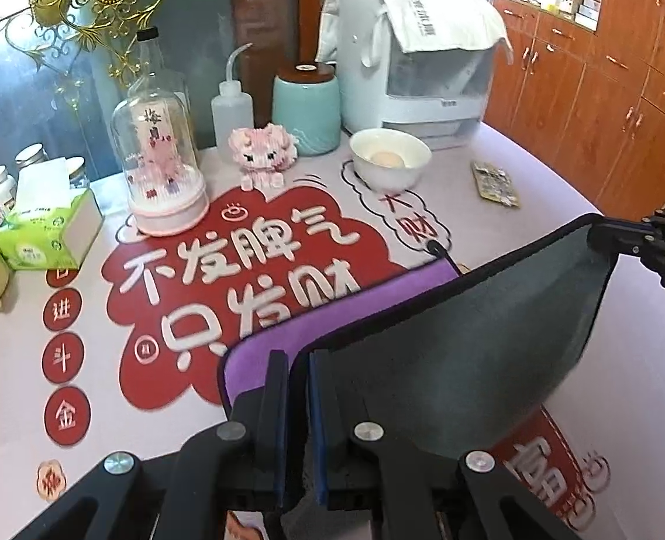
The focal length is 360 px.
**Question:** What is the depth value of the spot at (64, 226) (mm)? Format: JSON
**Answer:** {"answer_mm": 330}

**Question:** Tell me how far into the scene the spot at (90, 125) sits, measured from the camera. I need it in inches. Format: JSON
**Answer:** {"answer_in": 18.1}

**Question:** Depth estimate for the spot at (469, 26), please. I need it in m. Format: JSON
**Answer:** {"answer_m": 0.420}

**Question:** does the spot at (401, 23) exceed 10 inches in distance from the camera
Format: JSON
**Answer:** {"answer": true}

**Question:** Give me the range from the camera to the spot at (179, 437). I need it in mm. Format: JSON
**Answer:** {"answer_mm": 256}

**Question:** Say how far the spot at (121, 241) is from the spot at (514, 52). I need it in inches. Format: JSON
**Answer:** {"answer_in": 86.9}

